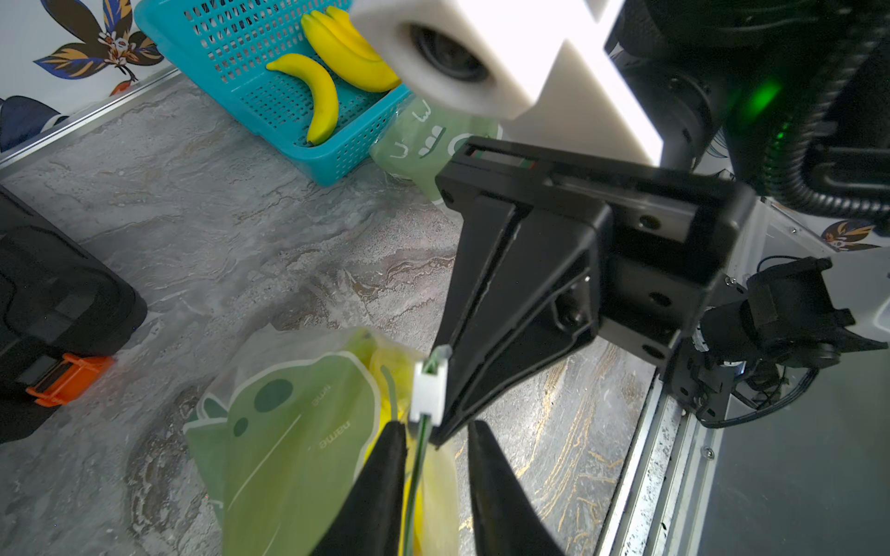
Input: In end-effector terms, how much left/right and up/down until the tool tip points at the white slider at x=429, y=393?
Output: 3 millimetres left, 13 millimetres up.
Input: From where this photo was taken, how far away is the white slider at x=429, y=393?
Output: ~94 millimetres.
